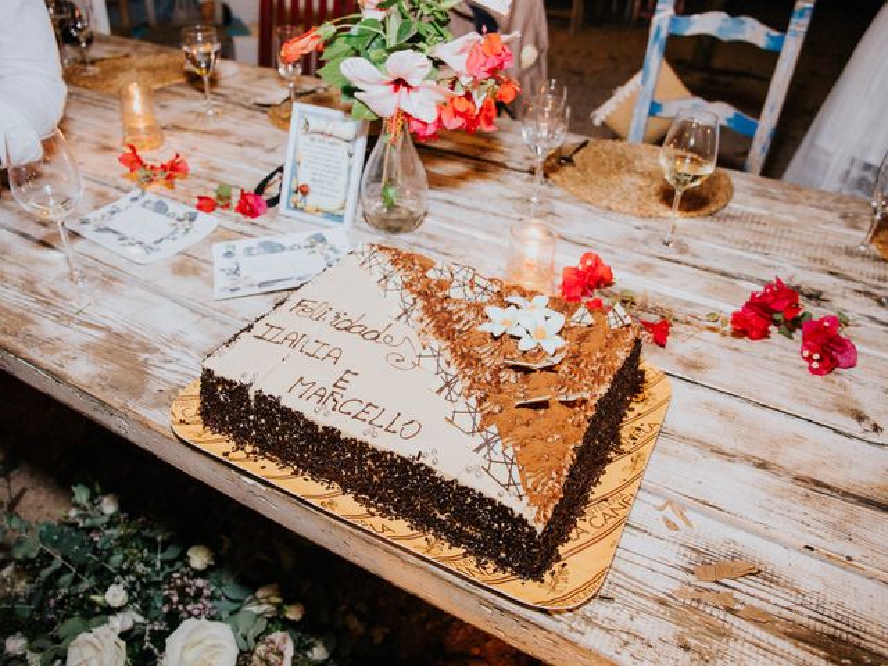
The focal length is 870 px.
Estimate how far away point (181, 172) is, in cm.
136.4
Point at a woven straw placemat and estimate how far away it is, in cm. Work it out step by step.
Location: (634, 181)
Endpoints: (547, 163), (729, 200)
Size in pixels = √((729 − 547)² + (200 − 163)²) = 186 px
Physical size ≈ 29.8 cm
Depth = focal length × physical size ÷ size in pixels = 870 × 29.8 ÷ 186 = 139.4 cm
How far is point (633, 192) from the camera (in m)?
1.374
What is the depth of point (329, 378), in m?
0.878
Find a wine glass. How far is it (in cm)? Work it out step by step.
Location: (688, 157)
Endpoints: (666, 246), (699, 110)
Size in pixels = √((699 − 666)² + (246 − 110)²) = 140 px
Physical size ≈ 19.2 cm
Depth = focal length × physical size ÷ size in pixels = 870 × 19.2 ÷ 140 = 119.3 cm
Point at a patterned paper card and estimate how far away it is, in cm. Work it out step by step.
Location: (144, 226)
Endpoints: (65, 224), (215, 226)
Size in pixels = √((215 − 65)² + (226 − 224)²) = 150 px
Physical size ≈ 21.1 cm
Depth = focal length × physical size ÷ size in pixels = 870 × 21.1 ÷ 150 = 122.4 cm
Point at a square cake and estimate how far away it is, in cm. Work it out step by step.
Location: (433, 400)
Endpoints: (212, 354), (616, 437)
Size in pixels = √((616 − 212)² + (437 − 354)²) = 412 px
Physical size ≈ 41.4 cm
Depth = focal length × physical size ÷ size in pixels = 870 × 41.4 ÷ 412 = 87.4 cm
